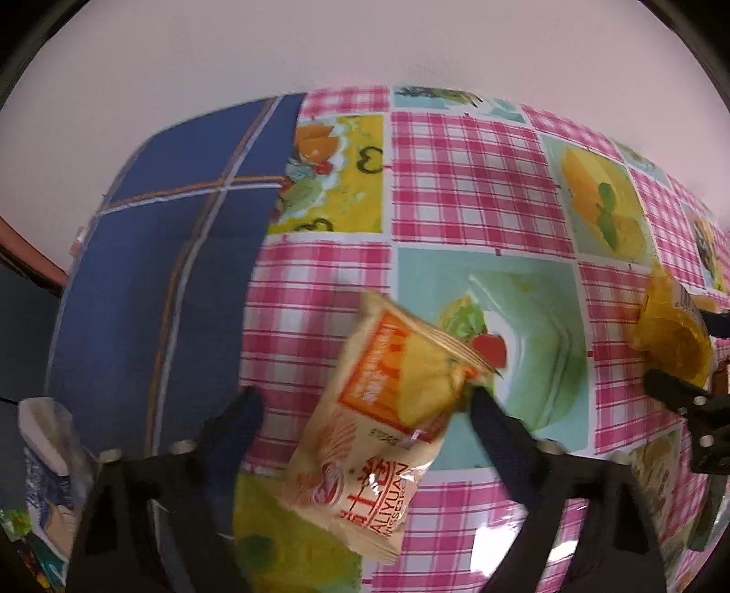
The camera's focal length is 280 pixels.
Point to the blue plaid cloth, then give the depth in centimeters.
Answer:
(182,273), 15.6 cm
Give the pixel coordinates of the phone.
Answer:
I can't spot any phone.
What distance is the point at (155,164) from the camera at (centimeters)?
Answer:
20.8 cm
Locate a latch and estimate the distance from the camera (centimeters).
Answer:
This image doesn't seem to have a latch in it.
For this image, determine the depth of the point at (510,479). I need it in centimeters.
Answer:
7.0 cm
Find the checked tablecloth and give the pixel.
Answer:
(456,192)
